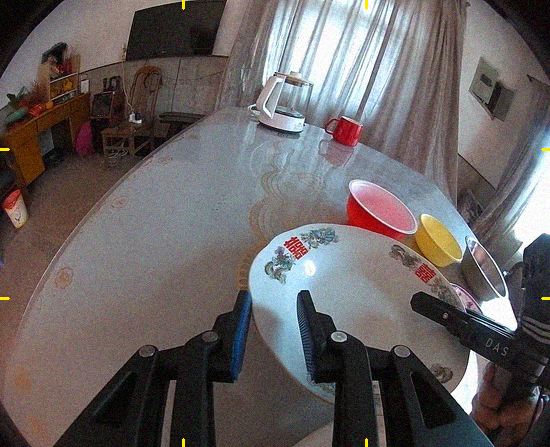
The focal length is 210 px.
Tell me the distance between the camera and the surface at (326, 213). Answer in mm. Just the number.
300
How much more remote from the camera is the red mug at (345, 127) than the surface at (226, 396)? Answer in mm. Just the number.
471
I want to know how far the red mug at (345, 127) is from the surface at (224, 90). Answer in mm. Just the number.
1388
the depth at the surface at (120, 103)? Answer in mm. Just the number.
1388
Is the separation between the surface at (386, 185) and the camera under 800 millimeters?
yes
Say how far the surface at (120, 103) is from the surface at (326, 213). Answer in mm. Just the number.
2403
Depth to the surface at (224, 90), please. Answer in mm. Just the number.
1426
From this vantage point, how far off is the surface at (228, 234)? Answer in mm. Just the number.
223
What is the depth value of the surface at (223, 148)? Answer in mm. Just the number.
377
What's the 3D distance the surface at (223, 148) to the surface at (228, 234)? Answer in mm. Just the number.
237
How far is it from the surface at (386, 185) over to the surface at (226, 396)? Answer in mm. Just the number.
547
